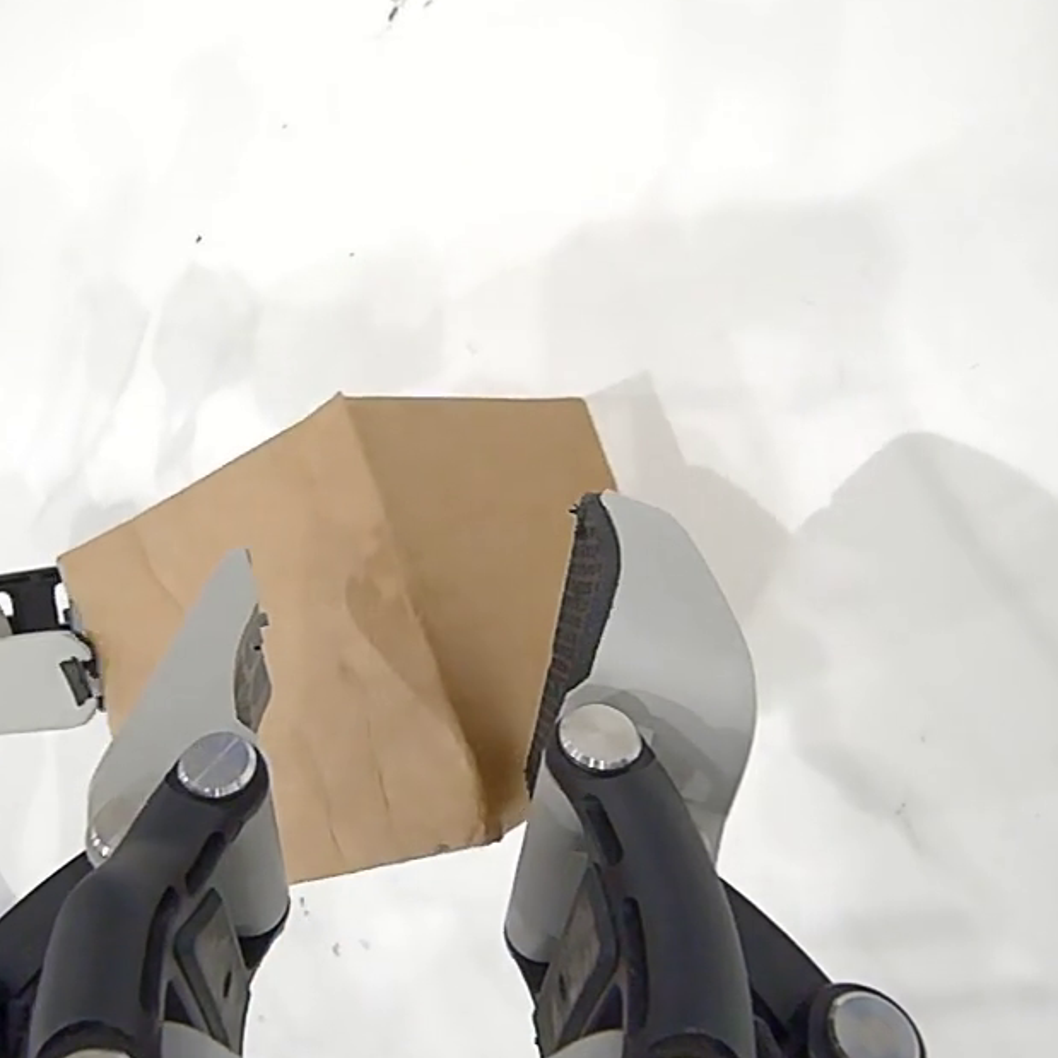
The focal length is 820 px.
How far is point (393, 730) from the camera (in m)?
0.12
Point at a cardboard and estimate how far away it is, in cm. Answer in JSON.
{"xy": [407, 535], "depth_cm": 12.5}
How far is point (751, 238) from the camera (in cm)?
16.7
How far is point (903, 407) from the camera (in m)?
0.15
